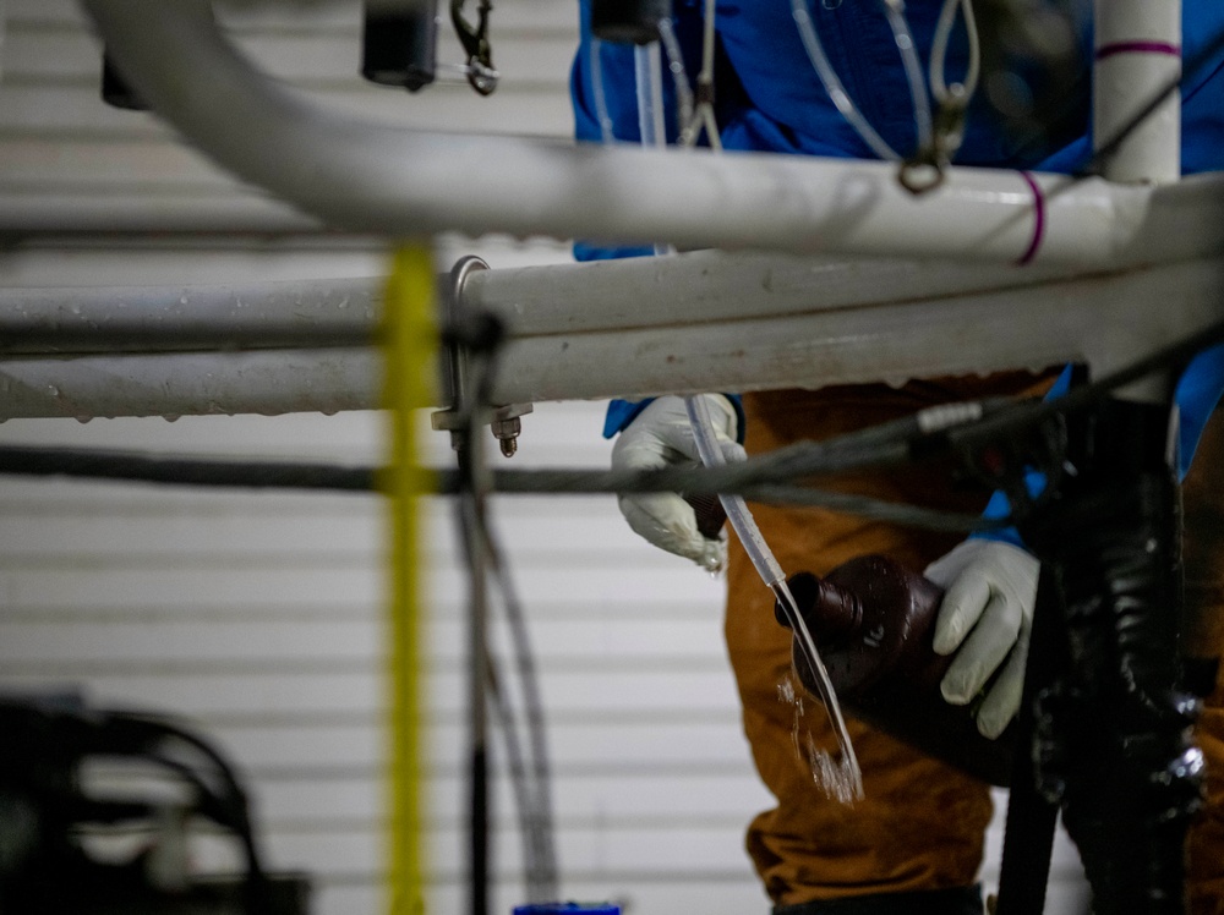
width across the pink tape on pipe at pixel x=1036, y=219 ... 0.5 cm
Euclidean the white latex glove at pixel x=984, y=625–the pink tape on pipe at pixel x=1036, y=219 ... 30.4 cm
